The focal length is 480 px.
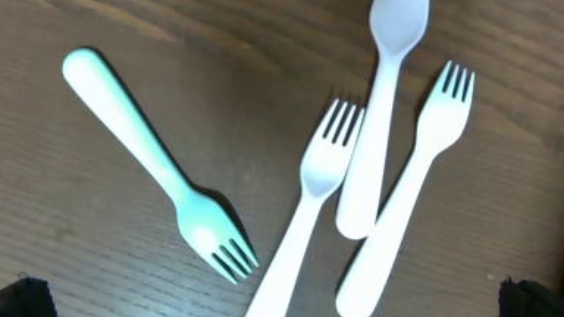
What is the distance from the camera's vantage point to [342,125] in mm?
274

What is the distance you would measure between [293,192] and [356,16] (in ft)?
0.362

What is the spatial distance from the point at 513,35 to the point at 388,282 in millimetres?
165

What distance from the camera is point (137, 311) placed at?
26.5 centimetres

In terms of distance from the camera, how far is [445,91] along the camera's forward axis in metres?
0.273

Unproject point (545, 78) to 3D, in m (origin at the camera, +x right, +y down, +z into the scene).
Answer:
(0.158, -0.048, 0.286)

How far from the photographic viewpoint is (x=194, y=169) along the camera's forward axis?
270 millimetres

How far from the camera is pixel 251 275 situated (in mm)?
269

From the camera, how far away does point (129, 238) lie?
0.266m

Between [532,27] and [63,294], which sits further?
[532,27]

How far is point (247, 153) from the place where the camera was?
27.2 cm

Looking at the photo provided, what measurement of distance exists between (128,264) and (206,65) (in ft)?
0.396

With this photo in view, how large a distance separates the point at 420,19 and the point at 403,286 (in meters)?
0.152

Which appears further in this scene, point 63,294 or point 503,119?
point 503,119

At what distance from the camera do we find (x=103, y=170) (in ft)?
0.875

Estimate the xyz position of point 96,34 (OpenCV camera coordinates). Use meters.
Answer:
(-0.107, -0.072, 0.270)

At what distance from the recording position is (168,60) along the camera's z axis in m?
0.272

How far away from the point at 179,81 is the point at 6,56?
0.100 m

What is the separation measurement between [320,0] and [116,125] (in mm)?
138

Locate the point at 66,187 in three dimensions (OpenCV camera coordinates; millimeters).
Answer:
(-121, 16, 265)
